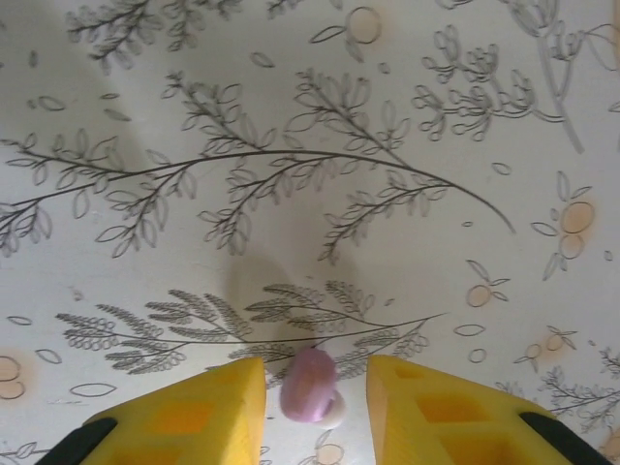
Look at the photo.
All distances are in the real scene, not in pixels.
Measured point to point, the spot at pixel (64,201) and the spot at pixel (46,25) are 4.0cm apart.
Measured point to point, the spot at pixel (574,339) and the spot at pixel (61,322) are 16.9cm apart.
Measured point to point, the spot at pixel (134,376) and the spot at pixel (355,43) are 11.0cm apart.
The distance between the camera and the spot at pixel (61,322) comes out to 9.9cm.
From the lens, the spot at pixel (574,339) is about 13.8cm away.
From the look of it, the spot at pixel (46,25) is 8.3cm from the camera.
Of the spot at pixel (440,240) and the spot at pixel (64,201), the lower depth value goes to the spot at pixel (64,201).
